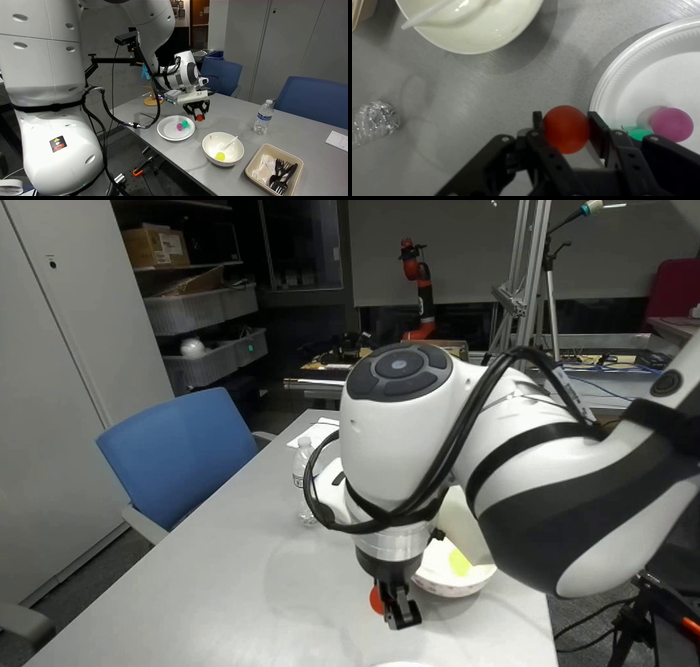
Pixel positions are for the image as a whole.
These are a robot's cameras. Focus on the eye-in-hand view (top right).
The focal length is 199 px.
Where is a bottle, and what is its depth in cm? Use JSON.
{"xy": [375, 122], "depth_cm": 33.4}
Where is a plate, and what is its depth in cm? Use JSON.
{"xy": [664, 79], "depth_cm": 23.5}
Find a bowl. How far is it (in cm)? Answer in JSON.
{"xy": [499, 29], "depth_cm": 25.0}
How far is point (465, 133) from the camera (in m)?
0.342
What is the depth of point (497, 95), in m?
0.305
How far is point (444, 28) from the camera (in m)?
0.242
